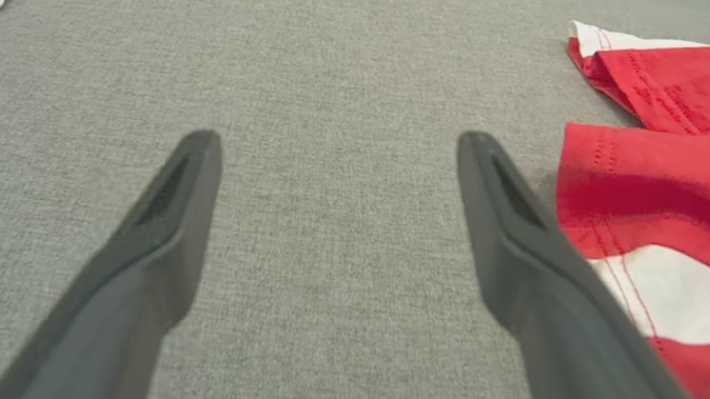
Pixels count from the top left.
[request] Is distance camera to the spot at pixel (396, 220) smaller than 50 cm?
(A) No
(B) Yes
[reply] B
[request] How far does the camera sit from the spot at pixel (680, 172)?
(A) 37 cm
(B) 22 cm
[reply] B
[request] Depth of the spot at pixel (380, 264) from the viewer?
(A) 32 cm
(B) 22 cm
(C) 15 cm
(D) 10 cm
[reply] B
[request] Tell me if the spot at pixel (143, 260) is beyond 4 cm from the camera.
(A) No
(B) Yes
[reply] B
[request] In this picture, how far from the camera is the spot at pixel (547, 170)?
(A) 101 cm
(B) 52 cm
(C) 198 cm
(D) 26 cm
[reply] D
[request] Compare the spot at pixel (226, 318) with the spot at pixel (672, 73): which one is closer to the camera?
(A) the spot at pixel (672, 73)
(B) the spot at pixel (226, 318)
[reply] B
